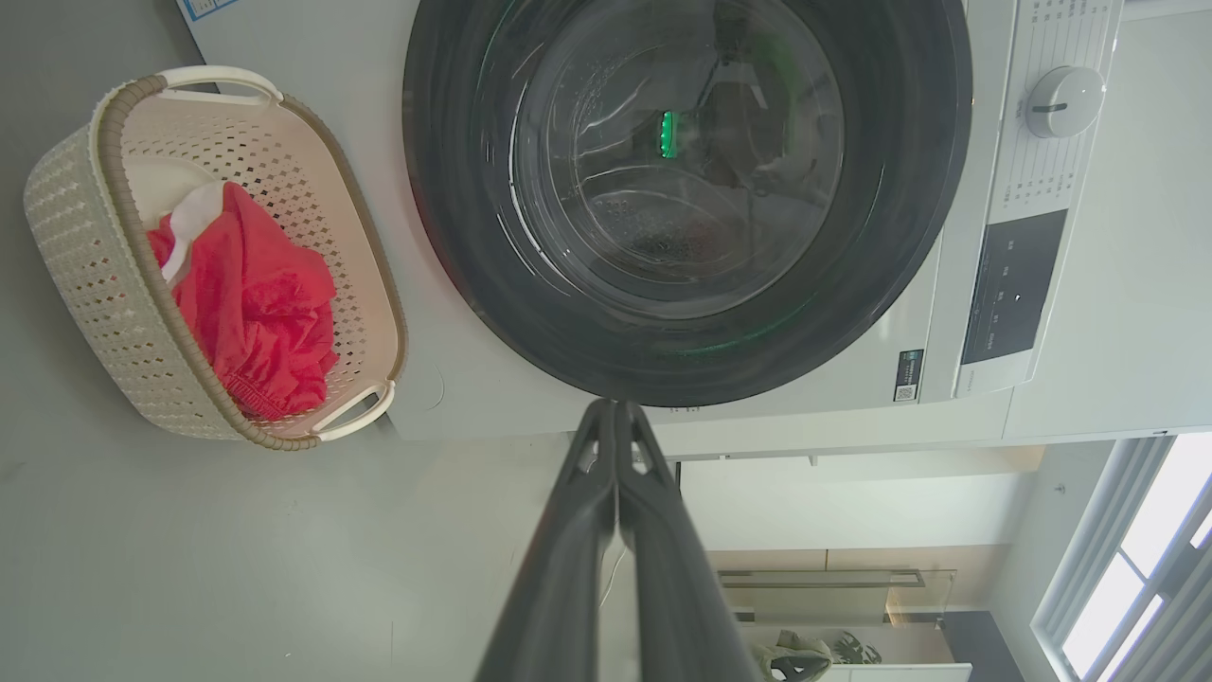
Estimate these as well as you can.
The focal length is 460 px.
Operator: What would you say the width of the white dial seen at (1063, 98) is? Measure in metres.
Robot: 0.054 m
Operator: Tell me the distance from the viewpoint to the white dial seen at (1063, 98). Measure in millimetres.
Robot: 318 mm
